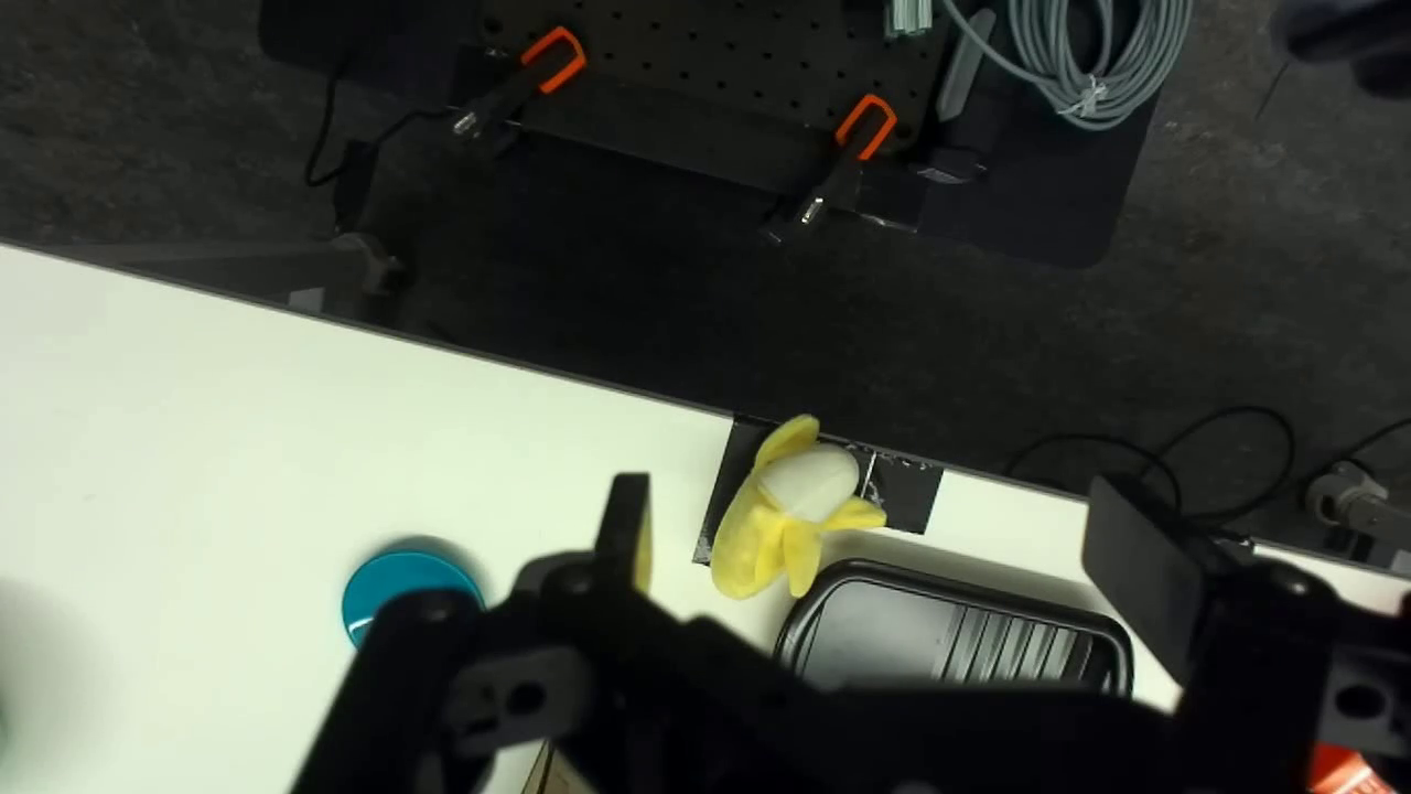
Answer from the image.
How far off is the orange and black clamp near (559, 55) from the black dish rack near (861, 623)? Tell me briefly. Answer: Looks like 43.7cm.
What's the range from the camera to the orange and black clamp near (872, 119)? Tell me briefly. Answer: About 52.8cm from the camera.
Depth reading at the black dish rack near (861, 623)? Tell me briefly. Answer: I'd estimate 57.4cm.
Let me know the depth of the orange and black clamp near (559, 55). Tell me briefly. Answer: It's roughly 52.5cm from the lens.
